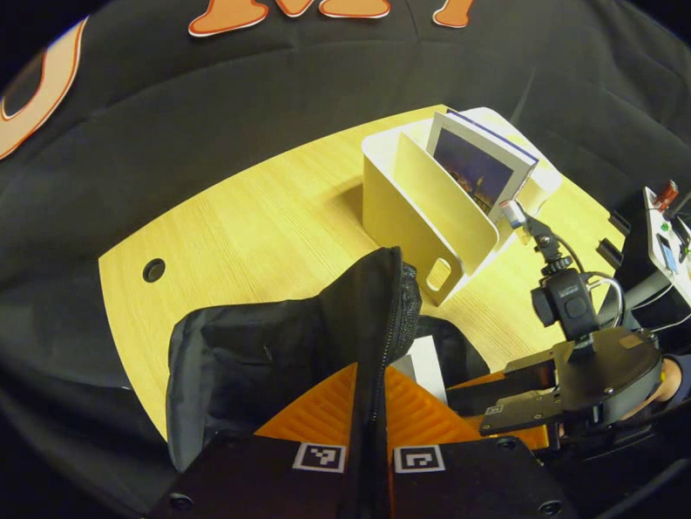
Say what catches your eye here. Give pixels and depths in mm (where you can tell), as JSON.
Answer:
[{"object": "cream bookshelf", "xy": [430, 213]}, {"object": "pale wooden table", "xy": [247, 230], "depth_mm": 518}]

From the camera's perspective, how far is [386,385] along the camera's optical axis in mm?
110

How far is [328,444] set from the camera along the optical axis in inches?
2.75

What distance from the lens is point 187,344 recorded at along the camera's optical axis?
32.1 centimetres

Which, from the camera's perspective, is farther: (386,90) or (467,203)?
(386,90)

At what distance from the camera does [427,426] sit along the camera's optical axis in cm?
7.8

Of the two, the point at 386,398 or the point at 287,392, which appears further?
the point at 287,392

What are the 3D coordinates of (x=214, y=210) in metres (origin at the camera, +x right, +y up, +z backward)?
(-0.283, 0.119, -0.548)

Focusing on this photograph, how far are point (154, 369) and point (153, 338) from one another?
0.205ft

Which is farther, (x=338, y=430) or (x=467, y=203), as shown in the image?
(x=467, y=203)

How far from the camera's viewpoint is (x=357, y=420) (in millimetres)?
85

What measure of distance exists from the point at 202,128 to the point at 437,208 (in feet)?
1.505

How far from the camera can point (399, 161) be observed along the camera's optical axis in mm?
432

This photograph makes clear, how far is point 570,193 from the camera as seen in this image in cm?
60.7

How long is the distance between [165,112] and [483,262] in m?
0.613

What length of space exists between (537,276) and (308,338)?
1.502 feet

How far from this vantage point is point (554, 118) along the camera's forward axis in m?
0.720

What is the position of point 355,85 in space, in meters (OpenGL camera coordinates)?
(0.013, 0.460, -0.531)
